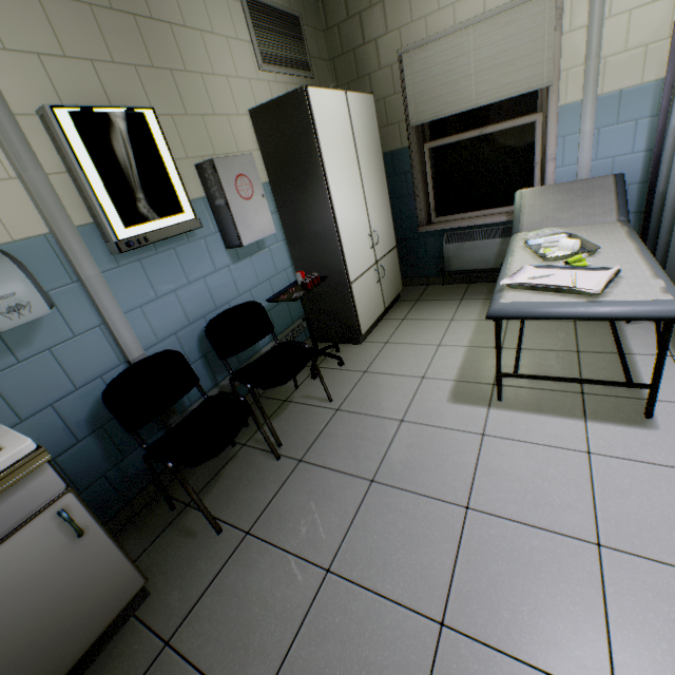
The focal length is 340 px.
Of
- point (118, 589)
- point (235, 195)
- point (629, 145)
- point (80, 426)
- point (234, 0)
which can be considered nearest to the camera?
point (118, 589)

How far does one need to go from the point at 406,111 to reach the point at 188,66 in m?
2.19

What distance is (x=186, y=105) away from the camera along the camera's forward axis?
225cm

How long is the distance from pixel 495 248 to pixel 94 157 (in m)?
3.52

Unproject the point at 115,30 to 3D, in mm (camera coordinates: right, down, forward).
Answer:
(-1230, -1704, 1870)

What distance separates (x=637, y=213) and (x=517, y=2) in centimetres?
206

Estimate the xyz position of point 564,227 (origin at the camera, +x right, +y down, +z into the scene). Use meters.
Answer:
(1.88, -0.91, 2.79)

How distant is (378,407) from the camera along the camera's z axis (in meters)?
2.42

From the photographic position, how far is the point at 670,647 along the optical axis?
3.49 ft

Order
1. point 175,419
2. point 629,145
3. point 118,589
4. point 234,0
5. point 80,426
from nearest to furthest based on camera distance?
point 118,589 < point 80,426 < point 175,419 < point 234,0 < point 629,145

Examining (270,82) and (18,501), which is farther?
(270,82)

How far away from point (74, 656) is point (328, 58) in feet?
16.1

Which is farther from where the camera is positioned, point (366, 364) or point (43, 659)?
point (366, 364)

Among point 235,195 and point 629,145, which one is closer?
point 235,195

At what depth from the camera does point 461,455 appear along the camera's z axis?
1891 millimetres

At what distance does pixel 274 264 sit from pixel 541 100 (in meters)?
2.89

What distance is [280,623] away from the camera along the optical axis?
4.48ft

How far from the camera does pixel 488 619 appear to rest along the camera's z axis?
4.02 feet

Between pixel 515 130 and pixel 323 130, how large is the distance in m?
2.02

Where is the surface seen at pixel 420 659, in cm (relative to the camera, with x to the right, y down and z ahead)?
(29, 112, 117)

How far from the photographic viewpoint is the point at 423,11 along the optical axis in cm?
308

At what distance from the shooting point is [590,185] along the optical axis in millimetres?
2873

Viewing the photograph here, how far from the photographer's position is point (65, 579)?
1272 mm
